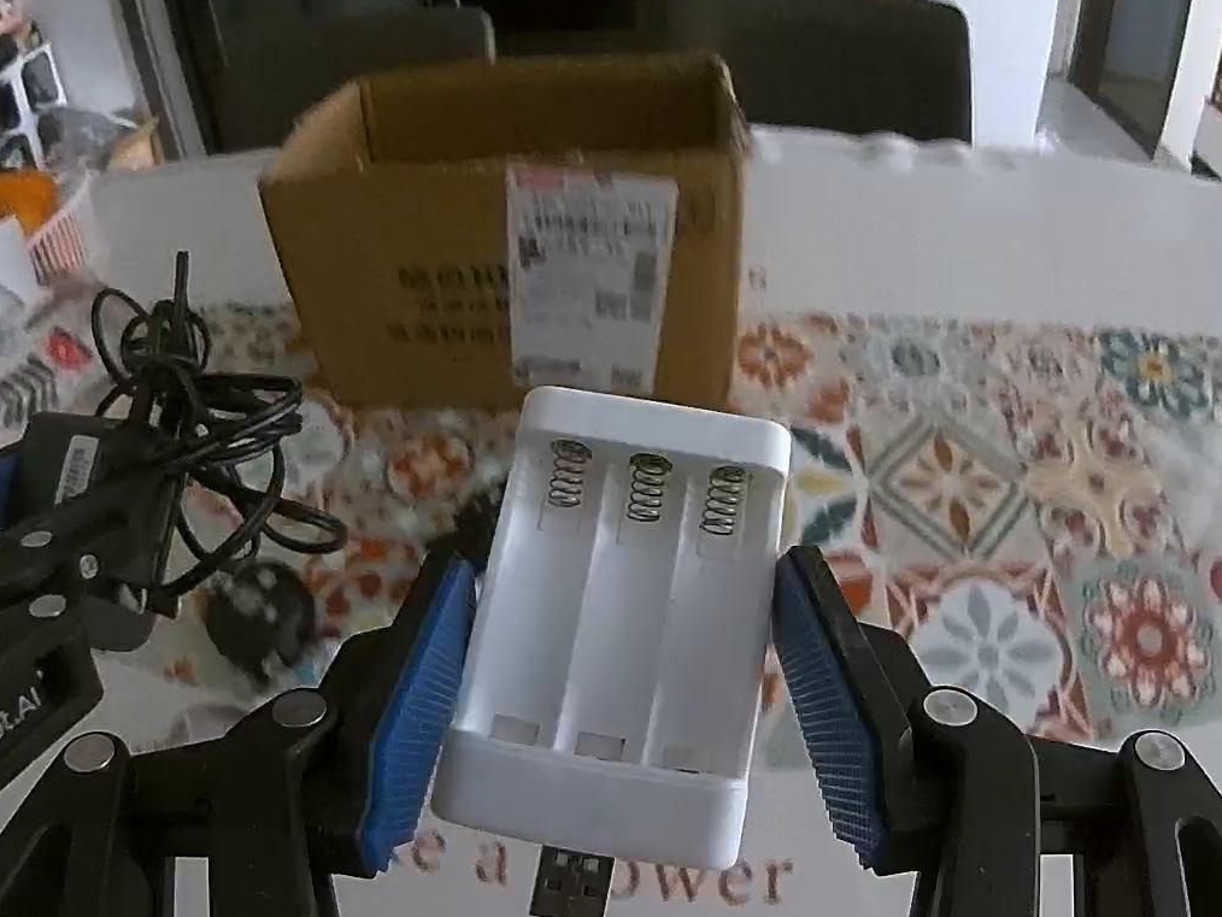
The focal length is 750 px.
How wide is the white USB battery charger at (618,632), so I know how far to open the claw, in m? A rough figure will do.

Approximately 0.05 m.

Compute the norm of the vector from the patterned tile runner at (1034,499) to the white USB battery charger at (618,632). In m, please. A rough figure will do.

They're about 0.32 m apart.

